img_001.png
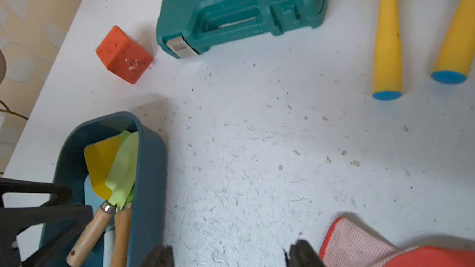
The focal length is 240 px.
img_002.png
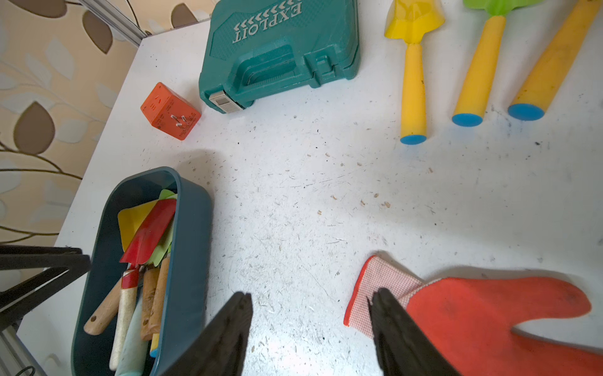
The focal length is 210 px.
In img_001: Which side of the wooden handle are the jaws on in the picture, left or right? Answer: right
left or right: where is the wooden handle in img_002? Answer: left
